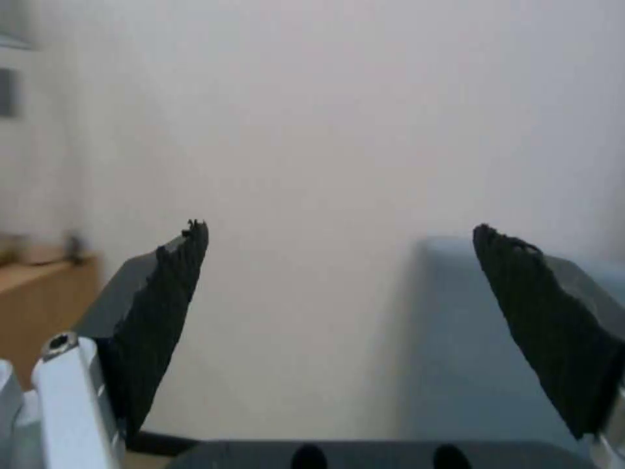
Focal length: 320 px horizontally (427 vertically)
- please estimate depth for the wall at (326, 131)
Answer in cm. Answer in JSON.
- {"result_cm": 79.1}
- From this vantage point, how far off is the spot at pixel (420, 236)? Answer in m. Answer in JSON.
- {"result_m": 0.810}
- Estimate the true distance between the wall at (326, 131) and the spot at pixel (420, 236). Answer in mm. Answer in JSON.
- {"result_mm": 312}
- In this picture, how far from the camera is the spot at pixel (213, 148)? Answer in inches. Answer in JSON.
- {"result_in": 31.8}
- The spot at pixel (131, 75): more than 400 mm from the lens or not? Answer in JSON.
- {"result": true}
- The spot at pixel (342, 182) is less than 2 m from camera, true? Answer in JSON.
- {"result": true}
